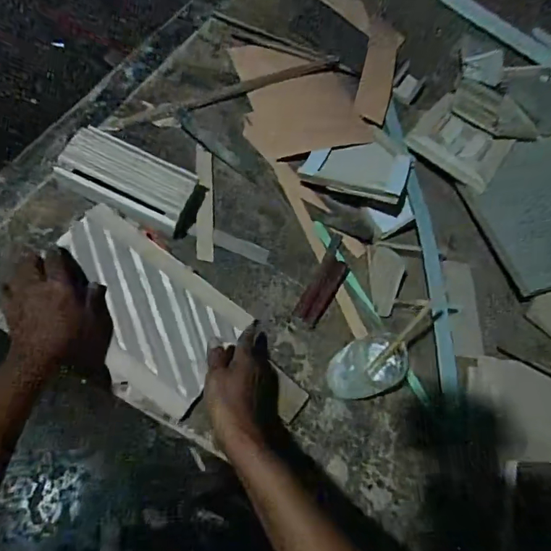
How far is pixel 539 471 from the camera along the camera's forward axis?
59.4 centimetres

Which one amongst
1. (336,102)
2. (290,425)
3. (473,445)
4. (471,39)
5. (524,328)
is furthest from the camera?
(471,39)

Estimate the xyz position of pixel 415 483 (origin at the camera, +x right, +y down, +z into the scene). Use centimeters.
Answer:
(16.9, 25.2, 55.1)

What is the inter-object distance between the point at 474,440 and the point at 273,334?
29.5 cm

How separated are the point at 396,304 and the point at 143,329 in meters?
0.327

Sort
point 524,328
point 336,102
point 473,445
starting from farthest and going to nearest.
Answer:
point 336,102 → point 524,328 → point 473,445

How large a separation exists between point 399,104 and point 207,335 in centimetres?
53.5

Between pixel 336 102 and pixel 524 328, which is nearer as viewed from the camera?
pixel 524 328

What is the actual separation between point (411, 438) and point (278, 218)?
33.4cm

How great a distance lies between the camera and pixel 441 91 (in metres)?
0.820

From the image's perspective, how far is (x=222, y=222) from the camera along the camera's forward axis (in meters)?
0.610

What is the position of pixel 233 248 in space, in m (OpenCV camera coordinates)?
(-0.056, -0.036, 0.600)

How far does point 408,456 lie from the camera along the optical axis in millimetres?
560

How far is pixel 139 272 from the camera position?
53.3cm

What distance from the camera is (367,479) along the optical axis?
53.7 centimetres

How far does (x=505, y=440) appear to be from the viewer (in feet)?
1.967

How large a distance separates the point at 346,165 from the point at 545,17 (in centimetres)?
56.2

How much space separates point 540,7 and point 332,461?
91.5 cm

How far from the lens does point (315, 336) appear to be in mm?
583

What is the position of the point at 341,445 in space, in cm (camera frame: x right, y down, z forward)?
(7.9, 20.1, 54.1)

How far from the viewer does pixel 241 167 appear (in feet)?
2.148

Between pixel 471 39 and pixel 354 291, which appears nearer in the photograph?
pixel 354 291

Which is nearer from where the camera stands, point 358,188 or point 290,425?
point 290,425
